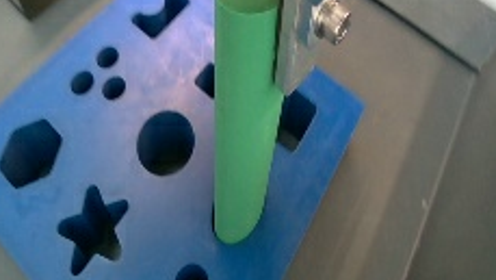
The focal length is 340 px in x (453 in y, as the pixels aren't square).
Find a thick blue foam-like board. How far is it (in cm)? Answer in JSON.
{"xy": [55, 168], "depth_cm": 24.6}
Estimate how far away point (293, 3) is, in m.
0.111
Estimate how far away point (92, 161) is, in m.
0.250
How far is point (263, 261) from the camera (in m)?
0.229
